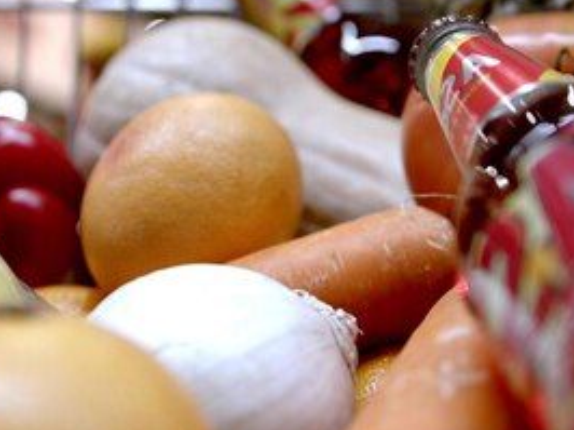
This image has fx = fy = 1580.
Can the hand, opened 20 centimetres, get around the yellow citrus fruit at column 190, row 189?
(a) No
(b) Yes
b
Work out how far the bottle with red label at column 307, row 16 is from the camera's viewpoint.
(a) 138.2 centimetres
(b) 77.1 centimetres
b
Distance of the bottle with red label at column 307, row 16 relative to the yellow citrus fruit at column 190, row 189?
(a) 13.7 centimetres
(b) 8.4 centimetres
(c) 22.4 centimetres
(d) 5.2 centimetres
c
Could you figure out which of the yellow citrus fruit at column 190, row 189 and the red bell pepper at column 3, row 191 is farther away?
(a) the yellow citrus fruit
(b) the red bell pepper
b
